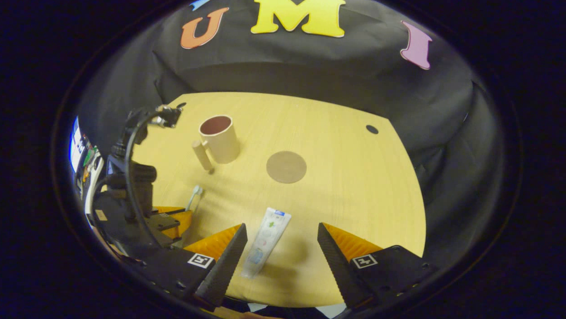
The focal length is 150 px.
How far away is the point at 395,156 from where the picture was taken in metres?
0.373

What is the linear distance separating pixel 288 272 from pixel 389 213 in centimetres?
26.0

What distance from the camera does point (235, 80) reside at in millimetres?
559

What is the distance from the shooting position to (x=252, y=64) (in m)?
0.475

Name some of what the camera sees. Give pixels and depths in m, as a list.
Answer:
- coaster [286, 166]: 0.326 m
- toothpaste tube [265, 242]: 0.201 m
- toothbrush [196, 191]: 0.250 m
- cup [219, 138]: 0.260 m

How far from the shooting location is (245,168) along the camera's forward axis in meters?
0.319

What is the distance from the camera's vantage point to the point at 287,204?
0.865ft

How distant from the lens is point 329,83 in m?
0.480

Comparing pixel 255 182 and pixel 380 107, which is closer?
pixel 255 182

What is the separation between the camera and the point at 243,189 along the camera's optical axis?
281mm

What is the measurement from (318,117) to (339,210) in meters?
0.363

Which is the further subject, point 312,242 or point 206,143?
point 206,143

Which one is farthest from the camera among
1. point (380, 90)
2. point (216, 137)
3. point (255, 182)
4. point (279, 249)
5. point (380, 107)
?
point (380, 107)

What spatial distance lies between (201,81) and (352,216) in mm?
895

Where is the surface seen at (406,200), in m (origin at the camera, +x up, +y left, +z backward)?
(-0.119, -0.326, -0.264)

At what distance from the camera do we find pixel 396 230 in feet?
0.695

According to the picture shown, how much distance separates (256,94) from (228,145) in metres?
0.432

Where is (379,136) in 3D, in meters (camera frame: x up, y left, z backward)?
(0.098, -0.352, -0.438)
